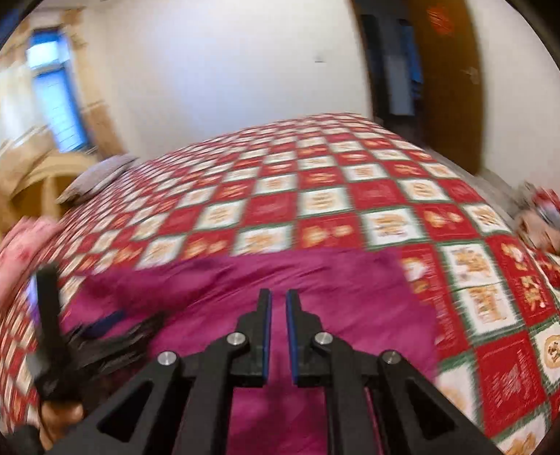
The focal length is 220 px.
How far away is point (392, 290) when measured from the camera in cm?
20.0

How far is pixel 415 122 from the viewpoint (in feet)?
10.123

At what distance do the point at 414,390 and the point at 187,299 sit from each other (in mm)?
229

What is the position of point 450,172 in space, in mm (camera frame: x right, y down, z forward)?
(392, -132, 391)

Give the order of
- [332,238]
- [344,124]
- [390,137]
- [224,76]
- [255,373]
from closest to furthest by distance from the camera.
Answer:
[255,373], [332,238], [390,137], [344,124], [224,76]

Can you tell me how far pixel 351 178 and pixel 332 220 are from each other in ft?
0.497

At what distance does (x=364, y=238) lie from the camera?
0.949ft

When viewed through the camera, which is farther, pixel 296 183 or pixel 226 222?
pixel 296 183

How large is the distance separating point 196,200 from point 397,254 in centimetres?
43.5

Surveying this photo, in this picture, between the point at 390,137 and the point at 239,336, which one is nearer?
the point at 239,336

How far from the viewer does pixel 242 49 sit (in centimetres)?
155.2

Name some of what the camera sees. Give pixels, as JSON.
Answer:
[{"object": "jacket", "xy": [335, 282]}]

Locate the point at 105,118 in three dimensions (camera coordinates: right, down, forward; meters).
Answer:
(-1.534, -1.002, 1.342)

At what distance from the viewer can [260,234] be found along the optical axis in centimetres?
35.0

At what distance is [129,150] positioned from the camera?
1.723m

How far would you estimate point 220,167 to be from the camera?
682 millimetres

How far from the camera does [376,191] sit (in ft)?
1.244

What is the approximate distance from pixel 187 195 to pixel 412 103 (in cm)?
430.1
